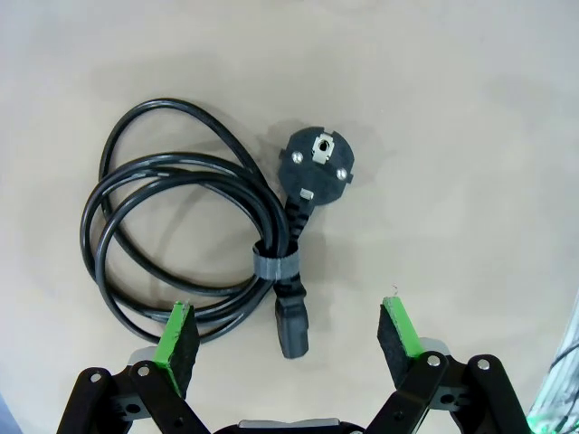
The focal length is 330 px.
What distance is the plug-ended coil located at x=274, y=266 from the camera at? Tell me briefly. Approximately 16.2 cm.
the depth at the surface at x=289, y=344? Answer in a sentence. It's roughly 17.8 cm from the lens.
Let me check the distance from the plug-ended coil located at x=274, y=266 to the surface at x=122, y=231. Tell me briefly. Somewhere around 10.4 cm.
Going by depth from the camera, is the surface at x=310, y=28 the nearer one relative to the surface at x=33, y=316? yes
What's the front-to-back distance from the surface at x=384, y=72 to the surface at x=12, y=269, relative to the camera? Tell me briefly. Around 3.9 cm, I think.
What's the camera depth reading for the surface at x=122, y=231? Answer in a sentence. The surface at x=122, y=231 sits about 19.1 cm away.
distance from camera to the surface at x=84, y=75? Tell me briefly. Somewhere near 16.9 cm.
